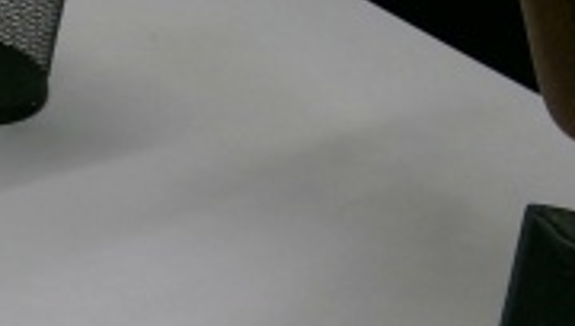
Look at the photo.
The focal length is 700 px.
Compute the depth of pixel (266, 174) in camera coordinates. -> 36.8 cm.
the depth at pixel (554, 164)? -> 52.1 cm.
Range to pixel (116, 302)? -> 24.9 cm.
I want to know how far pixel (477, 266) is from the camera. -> 36.8 cm.
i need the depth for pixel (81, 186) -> 29.8 cm.
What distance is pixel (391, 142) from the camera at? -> 45.6 cm.
